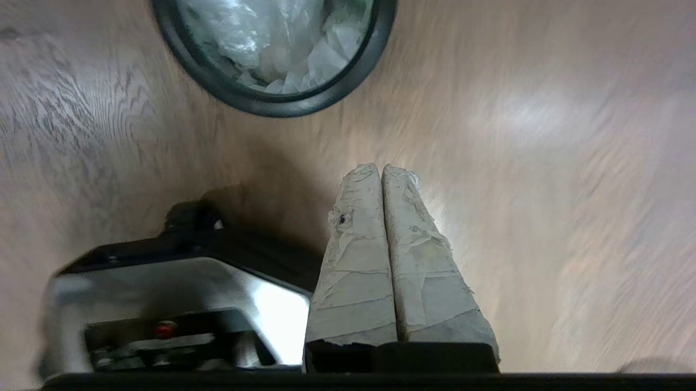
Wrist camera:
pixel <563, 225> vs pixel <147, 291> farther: Pixel <563, 225>
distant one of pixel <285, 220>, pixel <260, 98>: Pixel <285, 220>
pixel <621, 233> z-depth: 73 centimeters
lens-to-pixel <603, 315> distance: 80 centimeters
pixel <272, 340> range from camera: 52 centimeters
